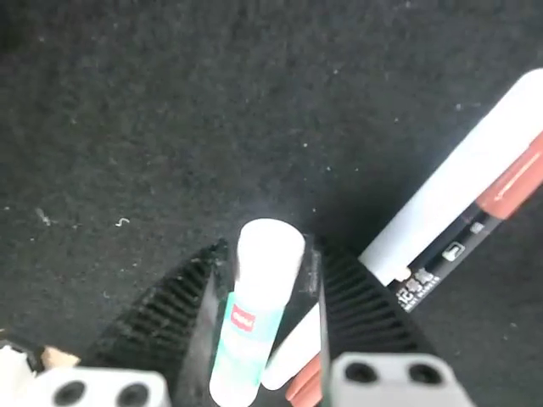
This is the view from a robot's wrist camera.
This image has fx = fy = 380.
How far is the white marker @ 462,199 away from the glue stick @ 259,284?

They're about 2.5 inches apart.

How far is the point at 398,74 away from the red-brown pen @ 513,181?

They're about 1.7 inches apart.

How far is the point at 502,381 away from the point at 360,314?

They're about 3.9 inches apart.

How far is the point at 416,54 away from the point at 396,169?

They're about 1.2 inches apart.

